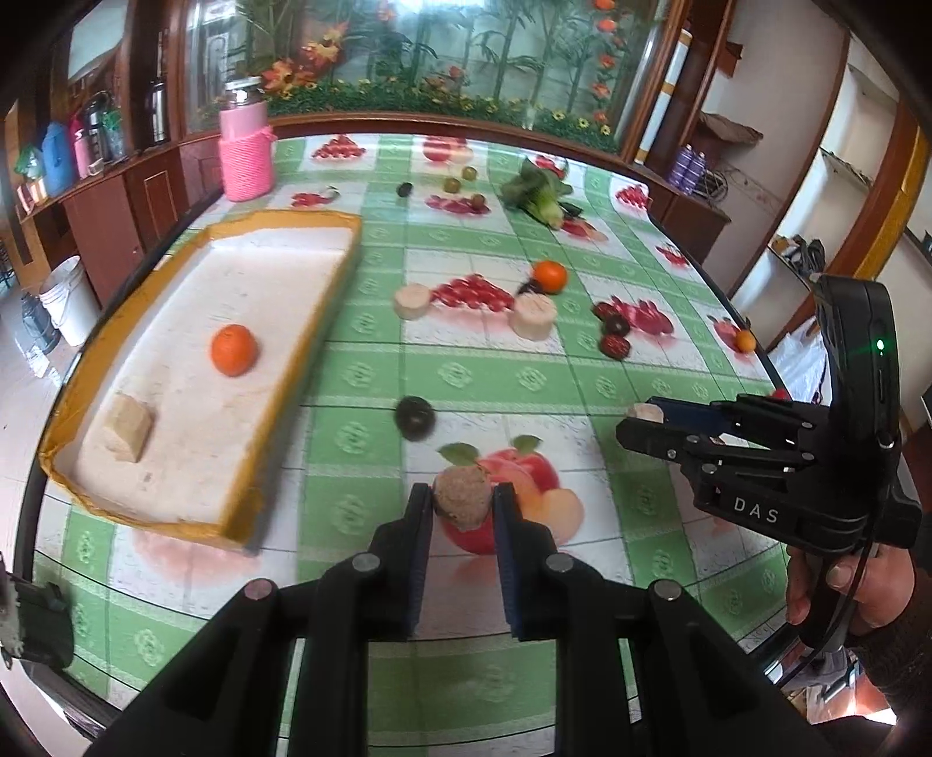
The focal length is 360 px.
**Can you estimate how wide the beige cylindrical chunk at pixel (532, 316) actually is, in meters?**
0.035

**The pink-wrapped jar at pixel (247, 137) to the beige cylindrical chunk at pixel (532, 316), how far, in meters?**
0.431

**What is the depth value of the yellow-rimmed tray at pixel (273, 272), in meters?**
0.287

